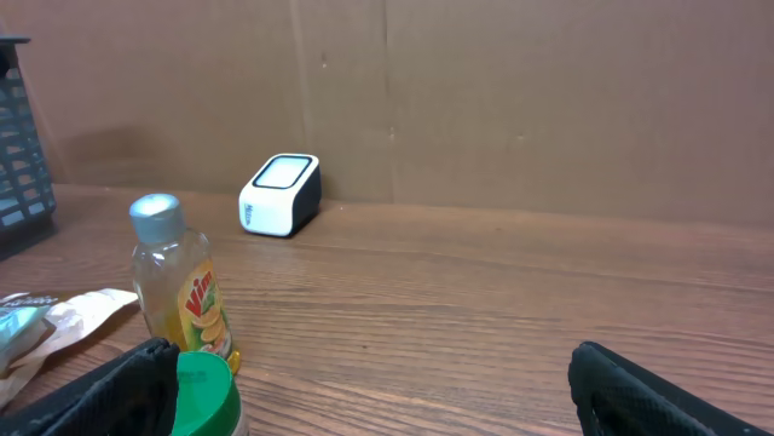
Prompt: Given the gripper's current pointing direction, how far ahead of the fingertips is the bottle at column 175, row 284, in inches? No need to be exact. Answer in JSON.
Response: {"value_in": 6}

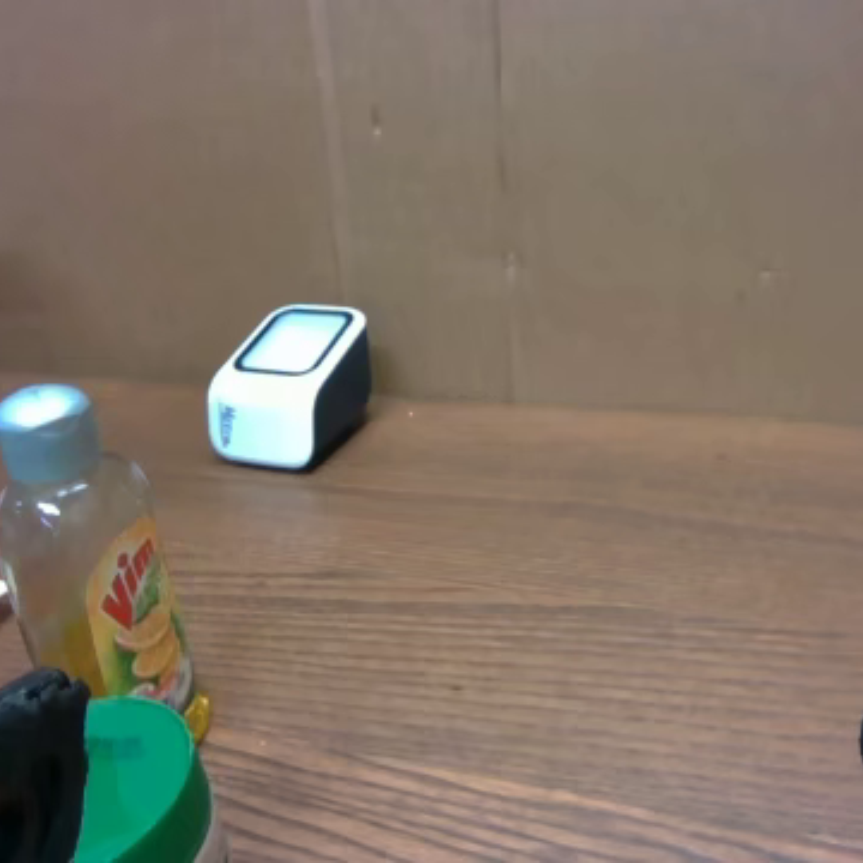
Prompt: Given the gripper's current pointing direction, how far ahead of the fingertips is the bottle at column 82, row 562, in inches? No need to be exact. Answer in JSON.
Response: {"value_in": 6}

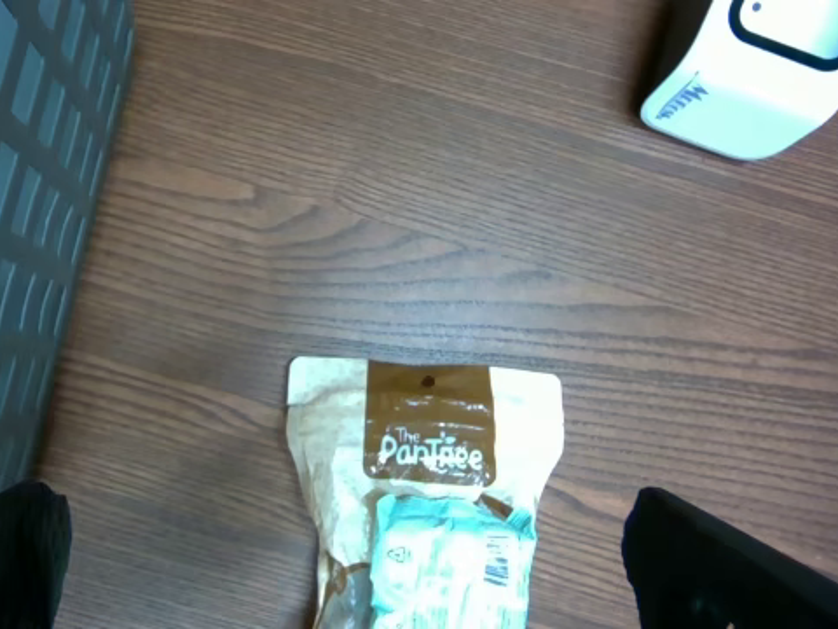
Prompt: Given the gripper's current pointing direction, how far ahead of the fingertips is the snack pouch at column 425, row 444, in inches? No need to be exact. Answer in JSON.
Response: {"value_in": 7}

